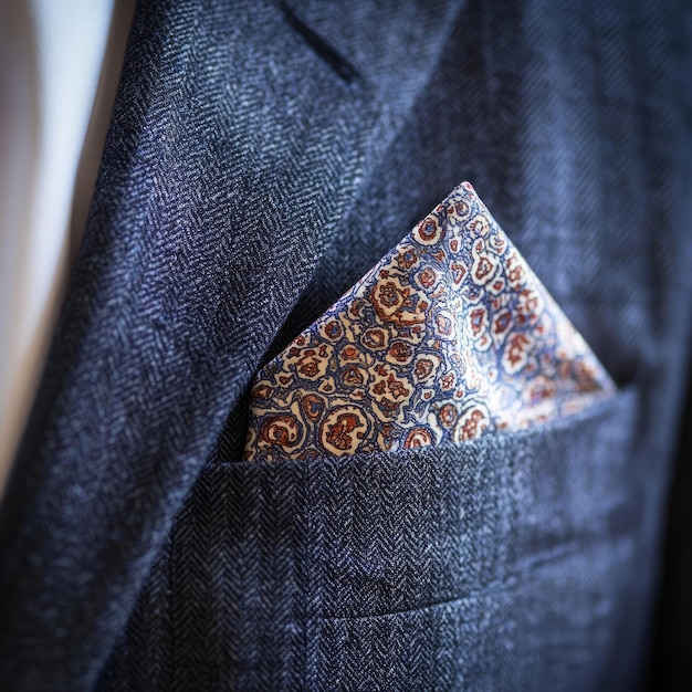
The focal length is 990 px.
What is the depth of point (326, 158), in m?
0.223
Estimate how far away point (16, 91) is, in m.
0.207
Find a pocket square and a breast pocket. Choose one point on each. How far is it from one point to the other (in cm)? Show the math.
Pocket square: at (427, 352), depth ~ 21.3 cm
Breast pocket: at (419, 562), depth ~ 21.7 cm
Difference in the image plane ~ 4.6 cm
Depth difference = 21.7 - 21.3 = 0.4 cm
Total distance = sqrt(difference in the image plane**2 + depth difference**2) = sqrt(4.6**2 + 0.4**2) = 4.6 cm
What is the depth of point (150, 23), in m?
0.212
